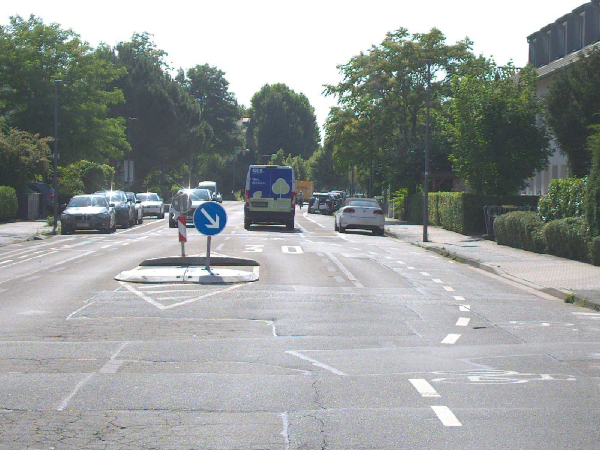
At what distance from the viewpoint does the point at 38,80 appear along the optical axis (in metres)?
67.1

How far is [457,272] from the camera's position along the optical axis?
81.9 feet

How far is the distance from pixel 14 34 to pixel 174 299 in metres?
52.7

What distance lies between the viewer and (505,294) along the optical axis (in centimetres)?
2003

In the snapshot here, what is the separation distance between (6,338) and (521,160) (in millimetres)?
35138

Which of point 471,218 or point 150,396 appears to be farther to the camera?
point 471,218

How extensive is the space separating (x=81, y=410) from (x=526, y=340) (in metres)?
6.07

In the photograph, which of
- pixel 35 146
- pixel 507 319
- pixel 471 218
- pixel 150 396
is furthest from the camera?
pixel 35 146

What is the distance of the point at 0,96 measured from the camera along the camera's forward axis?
69415 millimetres

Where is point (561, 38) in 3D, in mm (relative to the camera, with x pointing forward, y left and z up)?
(61922, -12653, 8925)

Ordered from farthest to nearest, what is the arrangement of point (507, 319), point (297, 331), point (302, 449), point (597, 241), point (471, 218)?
point (471, 218) > point (597, 241) > point (507, 319) > point (297, 331) > point (302, 449)

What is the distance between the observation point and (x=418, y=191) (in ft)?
233

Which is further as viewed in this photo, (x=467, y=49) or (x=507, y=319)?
(x=467, y=49)

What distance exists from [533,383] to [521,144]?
1445 inches

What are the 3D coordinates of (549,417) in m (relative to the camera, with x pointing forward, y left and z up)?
(8.73, -1.69, -1.30)

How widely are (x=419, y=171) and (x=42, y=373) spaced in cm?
5518

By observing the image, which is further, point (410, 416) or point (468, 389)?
point (468, 389)

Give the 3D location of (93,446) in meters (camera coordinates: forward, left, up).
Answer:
(7.78, 1.25, -1.33)

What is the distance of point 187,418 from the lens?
876 centimetres

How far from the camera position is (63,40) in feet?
230

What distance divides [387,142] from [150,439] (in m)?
61.2

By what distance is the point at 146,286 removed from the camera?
20.1 metres

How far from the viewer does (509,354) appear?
12280 millimetres
